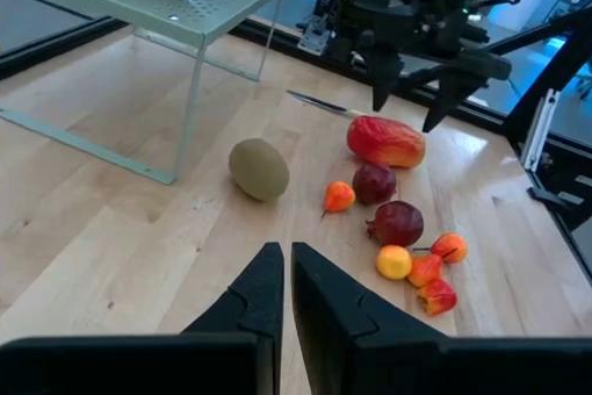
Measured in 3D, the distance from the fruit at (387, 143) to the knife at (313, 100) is 7 in.
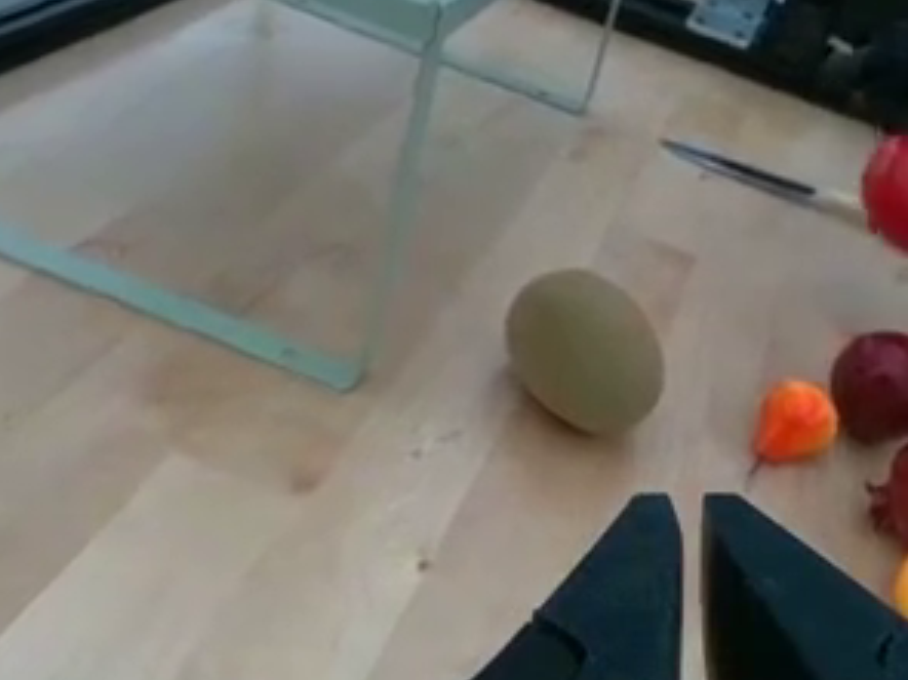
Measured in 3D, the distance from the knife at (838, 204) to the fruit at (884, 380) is 9 in.
